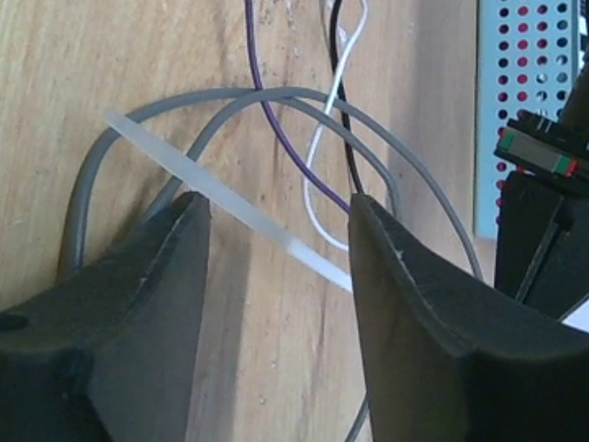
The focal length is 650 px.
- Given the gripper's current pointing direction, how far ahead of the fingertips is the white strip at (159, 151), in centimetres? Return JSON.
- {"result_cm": 0.7}
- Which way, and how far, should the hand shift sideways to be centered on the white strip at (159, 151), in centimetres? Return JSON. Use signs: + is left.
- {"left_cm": 2.5}
